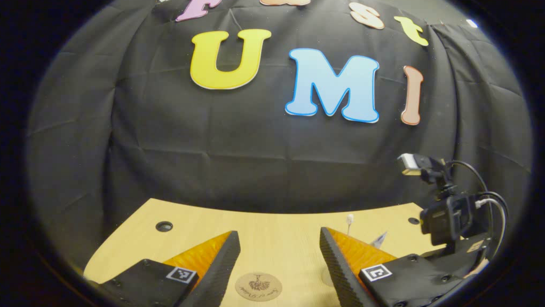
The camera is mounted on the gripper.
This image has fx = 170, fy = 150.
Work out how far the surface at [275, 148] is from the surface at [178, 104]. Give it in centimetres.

48.2 centimetres

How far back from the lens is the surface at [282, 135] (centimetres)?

68.7 centimetres

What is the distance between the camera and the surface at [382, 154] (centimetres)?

70.3 centimetres

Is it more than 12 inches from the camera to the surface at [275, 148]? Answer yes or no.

yes

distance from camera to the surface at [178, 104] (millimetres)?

634 millimetres

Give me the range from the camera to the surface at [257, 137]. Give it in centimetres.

68.2 centimetres

